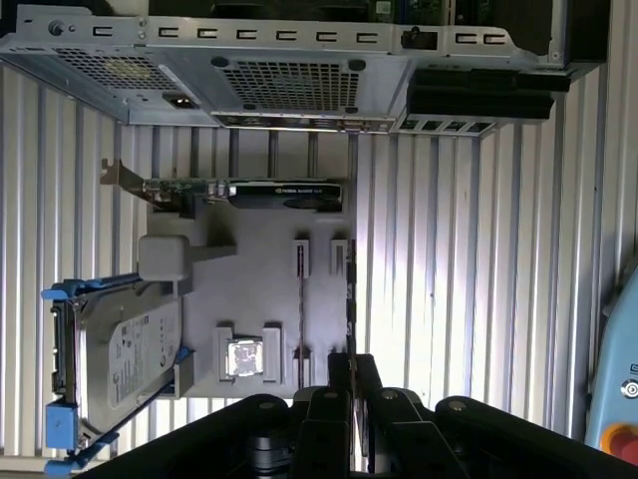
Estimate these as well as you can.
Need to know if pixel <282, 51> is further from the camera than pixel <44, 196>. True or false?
false

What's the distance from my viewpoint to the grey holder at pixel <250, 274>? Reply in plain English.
From the viewpoint of this photo, the grey holder at pixel <250, 274> is 0.384 metres away.

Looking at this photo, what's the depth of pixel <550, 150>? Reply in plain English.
From the viewpoint of this photo, pixel <550, 150> is 0.378 metres away.

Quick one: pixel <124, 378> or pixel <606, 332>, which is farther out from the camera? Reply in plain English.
Out of pixel <606, 332> and pixel <124, 378>, the one further from the camera is pixel <606, 332>.

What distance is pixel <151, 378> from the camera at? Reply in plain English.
Pixel <151, 378> has a depth from the camera of 0.325 metres.

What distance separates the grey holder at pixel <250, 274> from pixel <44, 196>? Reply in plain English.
Between the grey holder at pixel <250, 274> and pixel <44, 196>, the distance is 0.225 metres.

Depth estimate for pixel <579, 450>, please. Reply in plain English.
From where the picture was taken, pixel <579, 450> is about 0.084 metres away.

